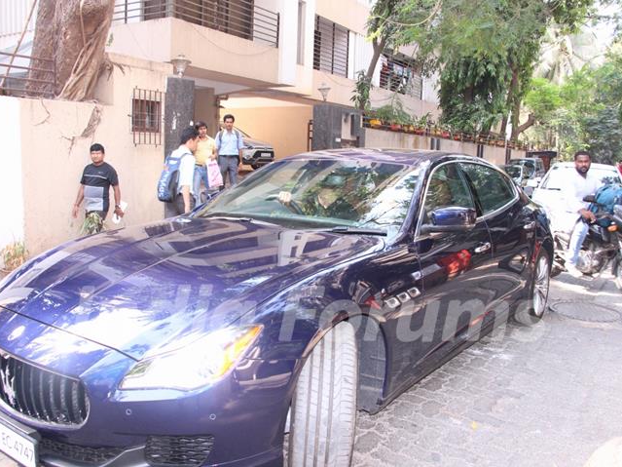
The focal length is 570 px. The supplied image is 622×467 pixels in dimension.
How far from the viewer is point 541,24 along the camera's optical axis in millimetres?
9658

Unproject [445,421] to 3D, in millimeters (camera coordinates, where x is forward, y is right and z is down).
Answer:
(3563, 834, 1167)

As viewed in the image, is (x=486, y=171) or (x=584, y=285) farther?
(x=584, y=285)

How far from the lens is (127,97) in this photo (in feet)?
26.5

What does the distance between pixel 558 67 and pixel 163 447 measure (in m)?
43.2

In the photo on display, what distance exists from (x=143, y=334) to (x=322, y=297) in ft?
2.64

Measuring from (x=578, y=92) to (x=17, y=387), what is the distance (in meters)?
31.2

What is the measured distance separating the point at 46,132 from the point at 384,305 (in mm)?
5702

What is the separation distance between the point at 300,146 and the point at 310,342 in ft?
59.5

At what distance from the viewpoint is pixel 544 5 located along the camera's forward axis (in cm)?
988

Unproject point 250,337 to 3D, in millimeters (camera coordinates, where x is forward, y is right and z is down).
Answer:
(2279, -240, 414)

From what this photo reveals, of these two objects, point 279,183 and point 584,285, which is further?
point 584,285

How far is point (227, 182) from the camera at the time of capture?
10.9 meters

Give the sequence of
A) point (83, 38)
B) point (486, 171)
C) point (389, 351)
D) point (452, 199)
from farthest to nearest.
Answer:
point (83, 38)
point (486, 171)
point (452, 199)
point (389, 351)

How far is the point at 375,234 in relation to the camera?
131 inches

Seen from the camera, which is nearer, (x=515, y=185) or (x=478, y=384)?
(x=478, y=384)

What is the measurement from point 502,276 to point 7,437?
3.55m

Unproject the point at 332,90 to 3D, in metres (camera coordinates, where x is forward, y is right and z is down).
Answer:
(19.22, 0.72, -4.80)

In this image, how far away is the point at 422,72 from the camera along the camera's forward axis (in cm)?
1901

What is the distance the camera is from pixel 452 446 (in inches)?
129

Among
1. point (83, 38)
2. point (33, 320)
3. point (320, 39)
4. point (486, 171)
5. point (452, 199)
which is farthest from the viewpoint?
point (320, 39)

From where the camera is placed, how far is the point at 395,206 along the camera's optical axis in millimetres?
3566

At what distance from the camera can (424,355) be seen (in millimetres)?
3469
